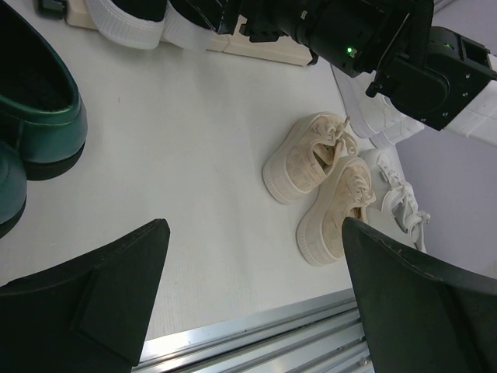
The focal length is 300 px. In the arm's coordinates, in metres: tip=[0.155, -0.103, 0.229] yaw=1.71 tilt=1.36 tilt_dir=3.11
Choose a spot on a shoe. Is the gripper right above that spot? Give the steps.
Shoe: pixel (306, 158)
Where the gripper would land: (119, 276)
Gap right in the image ~ 0.206 m
Gap up in the image ~ 0.175 m
Image right, in the arm's axes = (cos(yaw), sin(yaw)) = (cos(1.71), sin(1.71)) = (-0.139, 0.990)
Image up, in the arm's axes = (-sin(yaw), cos(yaw)) = (-0.990, -0.139)
Move = gap right * image right + gap up * image up = 0.206 * (-0.139, 0.990) + 0.175 * (-0.990, -0.139) = (-0.202, 0.180) m
Goal = tip + move = (0.155, -0.103) + (-0.202, 0.180) = (-0.047, 0.077) m
Length of the move = sqrt((-0.202)**2 + 0.180**2) = 0.271 m
Lined up (within 0.02 m)? 0.271 >= 0.02, so no
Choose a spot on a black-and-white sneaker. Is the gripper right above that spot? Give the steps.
Black-and-white sneaker: pixel (133, 23)
Where the gripper would land: (119, 276)
Gap right in the image ~ -0.055 m (as if seen from straight overhead; perspective puts the point's pixel right of the landing spot)
Gap up in the image ~ 0.247 m
Image right, in the arm's axes = (cos(yaw), sin(yaw)) = (cos(1.71), sin(1.71)) = (-0.139, 0.990)
Image up, in the arm's axes = (-sin(yaw), cos(yaw)) = (-0.990, -0.139)
Move = gap right * image right + gap up * image up = -0.055 * (-0.139, 0.990) + 0.247 * (-0.990, -0.139) = (-0.237, -0.089) m
Goal = tip + move = (0.155, -0.103) + (-0.237, -0.089) = (-0.082, -0.192) m
Length of the move = sqrt((-0.237)**2 + (-0.089)**2) = 0.253 m
Lined up (within 0.02 m)? 0.253 >= 0.02, so no
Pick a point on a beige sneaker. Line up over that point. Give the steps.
Beige sneaker: pixel (345, 194)
Where the gripper would land: (119, 276)
Gap right in the image ~ 0.315 m
Gap up in the image ~ 0.154 m
Image right, in the arm's axes = (cos(yaw), sin(yaw)) = (cos(1.71), sin(1.71)) = (-0.139, 0.990)
Image up, in the arm's axes = (-sin(yaw), cos(yaw)) = (-0.990, -0.139)
Move = gap right * image right + gap up * image up = 0.315 * (-0.139, 0.990) + 0.154 * (-0.990, -0.139) = (-0.196, 0.290) m
Goal = tip + move = (0.155, -0.103) + (-0.196, 0.290) = (-0.041, 0.187) m
Length of the move = sqrt((-0.196)**2 + 0.290**2) = 0.350 m
Lined up already (within 0.02 m)? 0.350 >= 0.02, so no
